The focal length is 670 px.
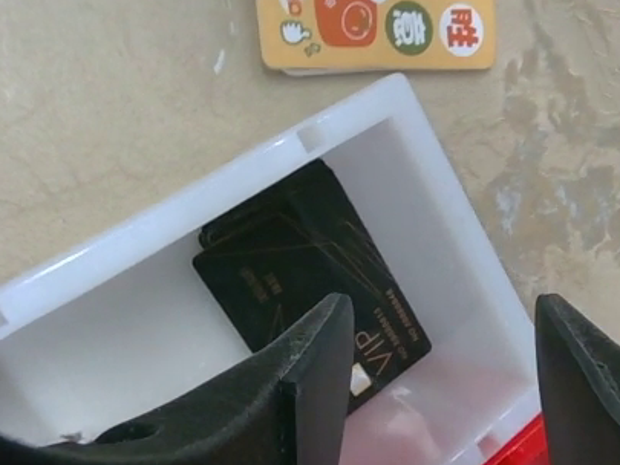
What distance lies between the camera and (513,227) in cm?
29.8

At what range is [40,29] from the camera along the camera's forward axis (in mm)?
243

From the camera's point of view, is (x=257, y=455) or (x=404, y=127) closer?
(x=257, y=455)

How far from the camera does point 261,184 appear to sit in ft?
0.607

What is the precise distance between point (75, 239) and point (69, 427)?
0.064 meters

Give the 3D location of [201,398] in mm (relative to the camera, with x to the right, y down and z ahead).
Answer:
(-14, 22, 92)

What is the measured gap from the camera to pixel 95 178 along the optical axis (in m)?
0.248

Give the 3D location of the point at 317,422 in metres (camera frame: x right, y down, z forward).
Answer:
(0.002, 0.031, 0.108)

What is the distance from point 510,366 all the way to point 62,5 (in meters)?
0.194

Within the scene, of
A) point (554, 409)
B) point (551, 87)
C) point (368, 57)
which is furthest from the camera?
point (551, 87)

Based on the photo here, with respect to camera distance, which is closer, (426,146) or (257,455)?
(257,455)

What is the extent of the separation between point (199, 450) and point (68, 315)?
193 millimetres

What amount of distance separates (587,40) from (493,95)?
0.210 feet

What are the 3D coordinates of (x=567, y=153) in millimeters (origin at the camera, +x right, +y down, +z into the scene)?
(124, -39, 307)

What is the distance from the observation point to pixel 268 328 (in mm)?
258

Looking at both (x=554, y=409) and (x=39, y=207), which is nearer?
(x=554, y=409)

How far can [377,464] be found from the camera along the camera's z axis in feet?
0.737

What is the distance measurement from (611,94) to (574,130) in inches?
1.23

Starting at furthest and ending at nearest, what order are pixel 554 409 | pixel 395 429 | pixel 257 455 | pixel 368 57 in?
pixel 368 57 → pixel 395 429 → pixel 554 409 → pixel 257 455

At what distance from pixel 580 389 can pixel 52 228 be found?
0.199 m

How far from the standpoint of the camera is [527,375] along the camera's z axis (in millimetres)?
211

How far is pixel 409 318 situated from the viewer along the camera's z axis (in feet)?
0.898

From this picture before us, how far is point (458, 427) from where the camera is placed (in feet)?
0.706
